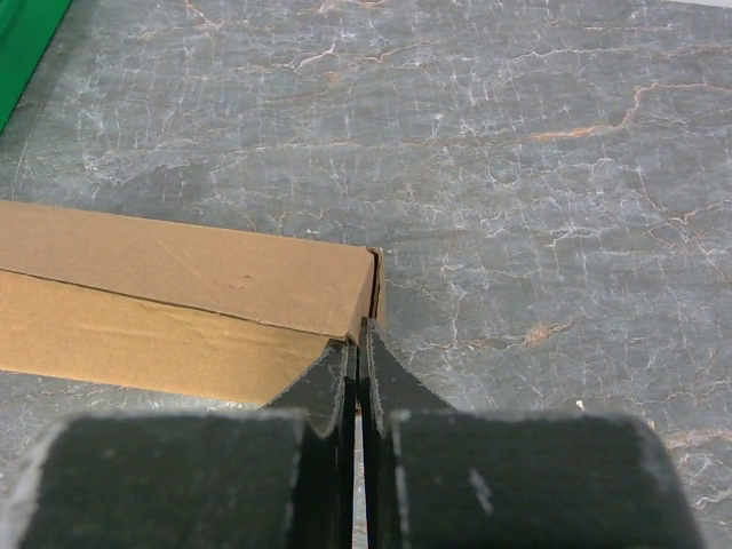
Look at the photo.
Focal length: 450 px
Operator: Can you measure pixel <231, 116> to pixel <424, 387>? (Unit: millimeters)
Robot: ~376 millimeters
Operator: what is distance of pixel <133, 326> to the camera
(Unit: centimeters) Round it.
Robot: 15 centimeters, roughly.
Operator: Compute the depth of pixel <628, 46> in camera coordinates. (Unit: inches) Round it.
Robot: Depth: 16 inches.
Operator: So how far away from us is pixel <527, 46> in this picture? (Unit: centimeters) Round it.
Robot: 40 centimeters.
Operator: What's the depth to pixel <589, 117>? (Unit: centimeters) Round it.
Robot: Estimated at 38 centimeters.
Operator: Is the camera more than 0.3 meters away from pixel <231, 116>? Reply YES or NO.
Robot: YES
